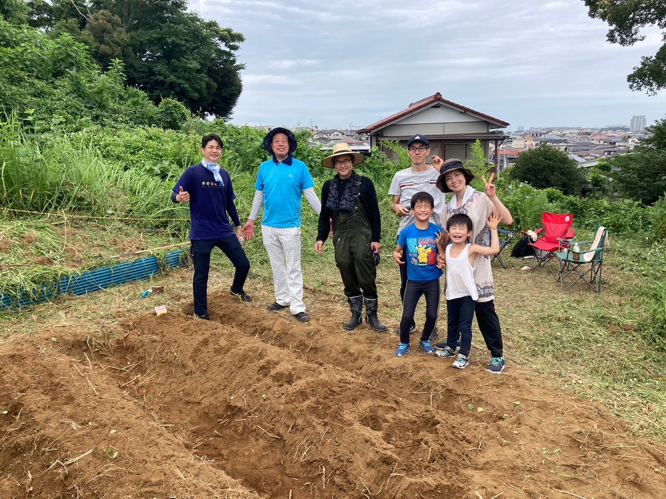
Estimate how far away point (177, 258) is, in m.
6.426
